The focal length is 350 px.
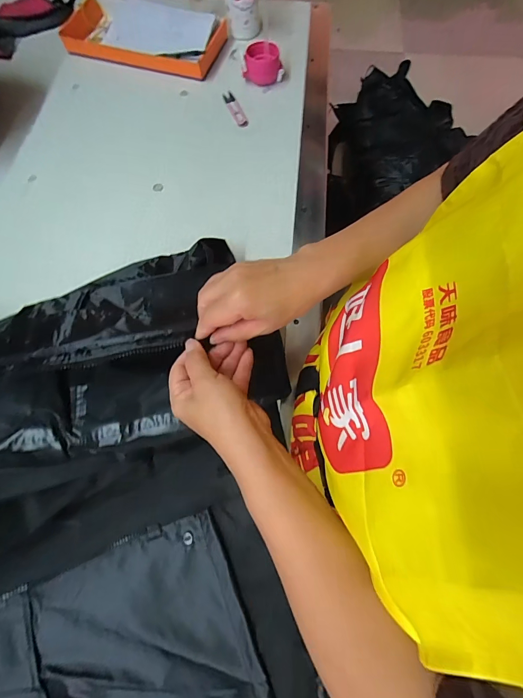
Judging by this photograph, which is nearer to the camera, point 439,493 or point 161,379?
point 439,493

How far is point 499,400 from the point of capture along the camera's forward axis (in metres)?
0.15

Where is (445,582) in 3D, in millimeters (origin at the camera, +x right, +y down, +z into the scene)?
(80, 98, 162)

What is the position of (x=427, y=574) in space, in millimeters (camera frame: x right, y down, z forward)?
(76, 100, 171)

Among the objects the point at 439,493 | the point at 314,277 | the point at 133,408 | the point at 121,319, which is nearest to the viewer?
the point at 439,493

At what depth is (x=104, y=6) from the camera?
2.280 feet

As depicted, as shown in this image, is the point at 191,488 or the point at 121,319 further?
the point at 191,488

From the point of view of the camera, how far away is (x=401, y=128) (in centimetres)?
105.1

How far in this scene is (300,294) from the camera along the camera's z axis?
0.989 feet

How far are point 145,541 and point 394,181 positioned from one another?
3.893ft

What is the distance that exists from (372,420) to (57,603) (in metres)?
0.40

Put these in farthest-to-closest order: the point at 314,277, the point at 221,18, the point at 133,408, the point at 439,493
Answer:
the point at 221,18 → the point at 133,408 → the point at 314,277 → the point at 439,493

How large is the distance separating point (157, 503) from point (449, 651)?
332 millimetres

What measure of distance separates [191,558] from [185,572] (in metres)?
0.01

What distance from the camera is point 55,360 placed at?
346 mm

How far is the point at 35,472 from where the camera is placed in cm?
39.9

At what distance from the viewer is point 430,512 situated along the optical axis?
177 millimetres

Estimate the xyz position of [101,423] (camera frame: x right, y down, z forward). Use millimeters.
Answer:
(-181, 79, 419)

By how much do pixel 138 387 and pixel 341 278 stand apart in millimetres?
272

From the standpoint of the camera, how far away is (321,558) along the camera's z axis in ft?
0.82

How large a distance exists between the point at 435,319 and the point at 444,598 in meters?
0.14

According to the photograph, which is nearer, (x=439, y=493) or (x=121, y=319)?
(x=439, y=493)

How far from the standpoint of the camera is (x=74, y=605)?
41.0 cm
